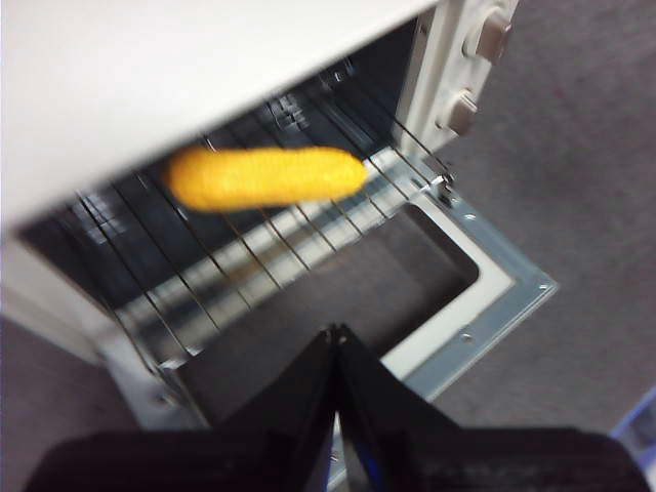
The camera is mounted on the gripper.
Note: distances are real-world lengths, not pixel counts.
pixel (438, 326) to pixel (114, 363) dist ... 238 mm
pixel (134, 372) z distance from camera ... 352 mm
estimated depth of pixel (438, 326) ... 342 mm
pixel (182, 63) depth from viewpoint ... 226 mm
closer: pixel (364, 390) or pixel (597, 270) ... Pixel (364, 390)
